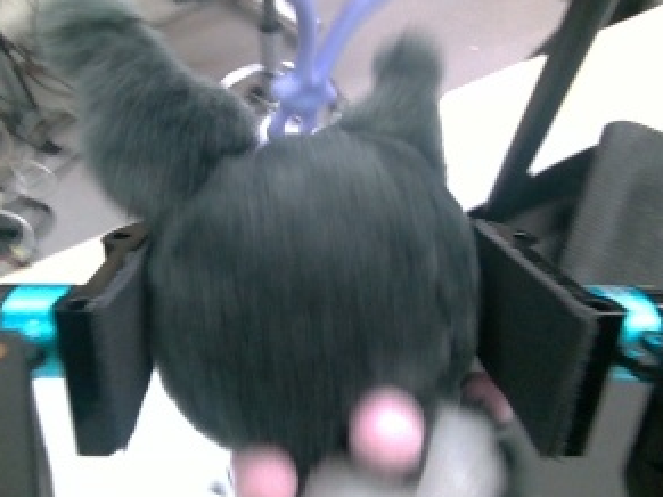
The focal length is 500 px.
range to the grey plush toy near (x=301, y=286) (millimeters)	76
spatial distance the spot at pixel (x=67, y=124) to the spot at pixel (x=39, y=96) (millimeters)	181
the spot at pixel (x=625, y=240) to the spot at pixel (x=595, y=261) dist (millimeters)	17
